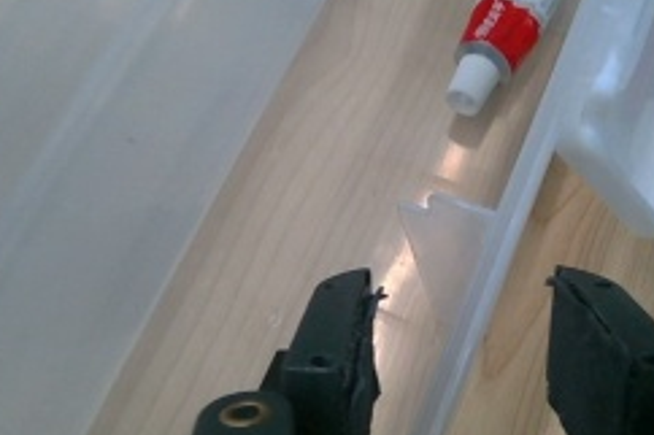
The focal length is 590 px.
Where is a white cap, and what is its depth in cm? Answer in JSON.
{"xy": [476, 74], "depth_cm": 19.5}
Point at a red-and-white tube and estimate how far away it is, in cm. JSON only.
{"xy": [514, 6], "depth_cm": 19.9}
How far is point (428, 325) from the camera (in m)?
0.196
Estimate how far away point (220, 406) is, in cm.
7.2
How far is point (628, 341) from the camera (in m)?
0.078
